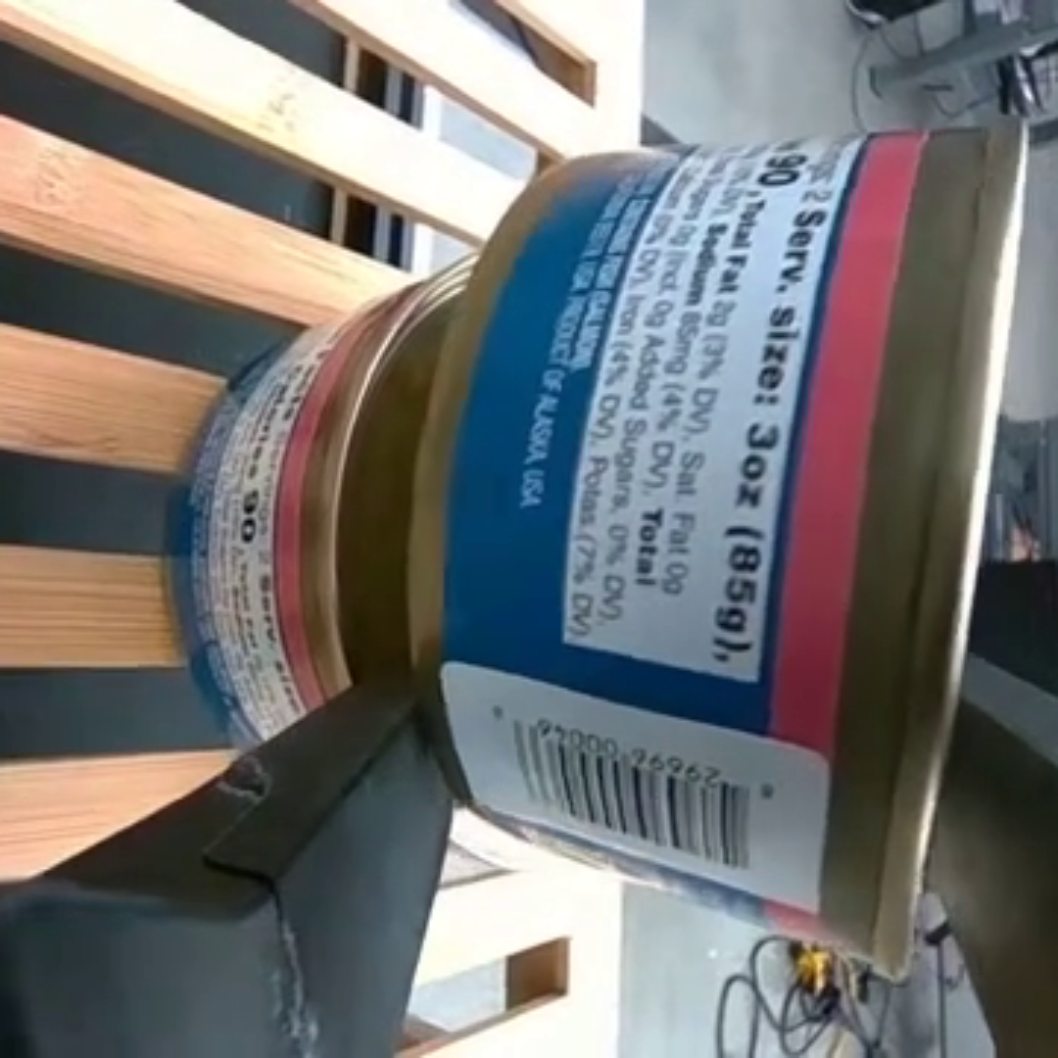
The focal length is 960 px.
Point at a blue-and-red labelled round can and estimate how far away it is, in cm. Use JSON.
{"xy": [715, 386], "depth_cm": 7.5}
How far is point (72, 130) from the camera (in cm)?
13.3
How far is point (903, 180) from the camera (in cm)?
7.6
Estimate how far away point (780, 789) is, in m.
0.077
